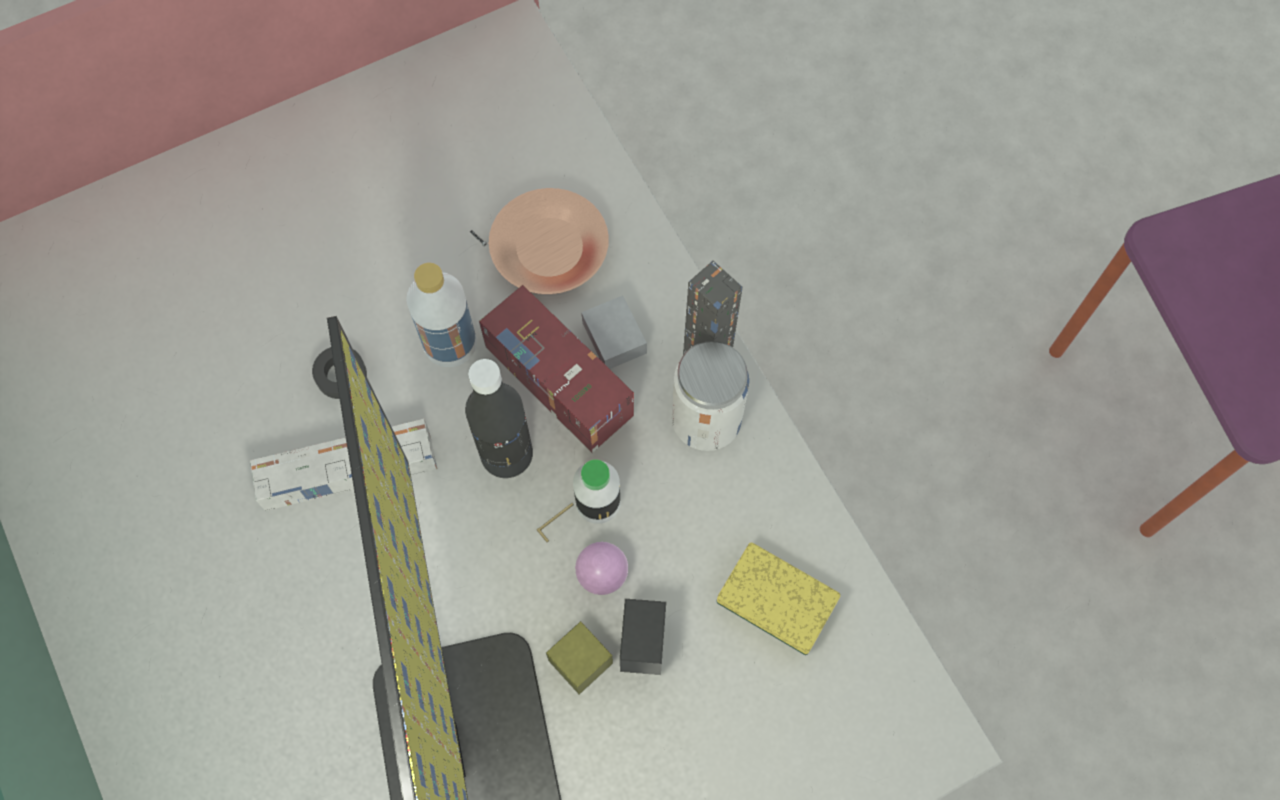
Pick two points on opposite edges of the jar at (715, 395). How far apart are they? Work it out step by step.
Real size ≈ 7.7 cm
Opposite edges: (673, 393), (746, 398)
Size in pixels = √((746 - 673)² + (398 - 393)²) = 73 px
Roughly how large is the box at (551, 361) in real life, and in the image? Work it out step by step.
Real size ≈ 19.3 cm
Opposite edges: (496, 306), (618, 428)
Size in pixels = √((618 - 496)² + (428 - 306)²) = 173 px
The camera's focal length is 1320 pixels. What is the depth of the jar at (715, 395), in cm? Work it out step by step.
Distance from the camera = focal length · real size / size in pixels = 1320 · 7.7 / 73 = 139.2 cm
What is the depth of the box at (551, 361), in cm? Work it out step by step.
Distance from the camera = focal length · real size / size in pixels = 1320 · 19.3 / 173 = 147.3 cm
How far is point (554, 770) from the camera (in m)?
1.35
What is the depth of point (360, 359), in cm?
151.4
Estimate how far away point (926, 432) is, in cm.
250.0
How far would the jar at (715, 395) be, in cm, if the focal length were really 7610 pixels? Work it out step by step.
Distance from the camera = focal length · real size / size in pixels = 7610 · 7.7 / 73 = 802.7 cm
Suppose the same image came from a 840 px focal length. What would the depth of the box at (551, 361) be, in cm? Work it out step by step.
Distance from the camera = focal length · real size / size in pixels = 840 · 19.3 / 173 = 93.7 cm
